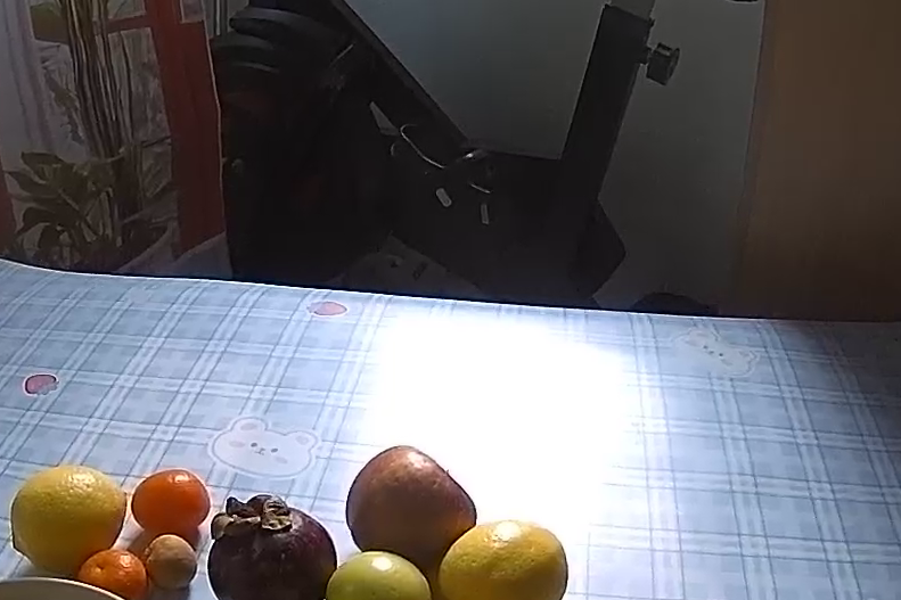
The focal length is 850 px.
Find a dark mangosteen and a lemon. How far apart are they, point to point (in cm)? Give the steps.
Dark mangosteen: pixel (272, 559), depth ≈ 37.8 cm
Lemon: pixel (67, 517), depth ≈ 41.5 cm
Gap across the image ≈ 11.0 cm
Depth gap = 41.5 - 37.8 = 3.7 cm
Straight-line distance = sqrt(gap across the image^2 + depth gap^2) = sqrt(11.0^2 + 3.7^2) = 11.6 cm
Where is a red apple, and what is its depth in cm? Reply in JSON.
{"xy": [409, 506], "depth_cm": 39.3}
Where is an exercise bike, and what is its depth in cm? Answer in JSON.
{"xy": [424, 101], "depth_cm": 113.1}
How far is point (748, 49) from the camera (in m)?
1.058
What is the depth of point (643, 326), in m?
0.597
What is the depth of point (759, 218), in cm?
64.3
